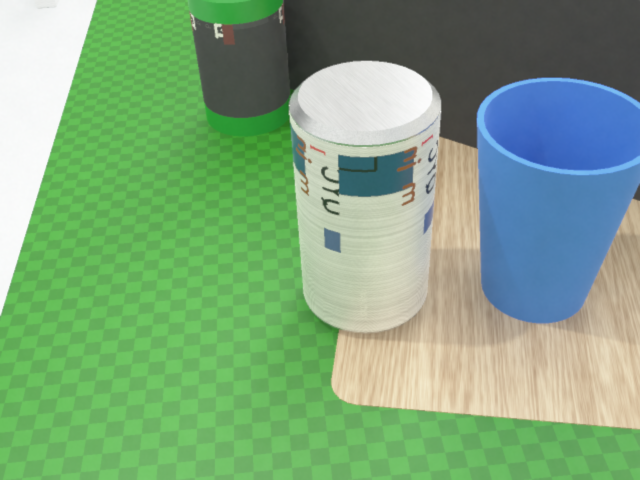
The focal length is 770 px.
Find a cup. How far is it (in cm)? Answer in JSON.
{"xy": [549, 207], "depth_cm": 33.0}
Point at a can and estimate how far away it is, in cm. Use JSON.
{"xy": [365, 192], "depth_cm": 32.5}
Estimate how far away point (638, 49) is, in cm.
40.8
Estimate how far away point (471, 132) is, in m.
0.502
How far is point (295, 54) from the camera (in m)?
0.551
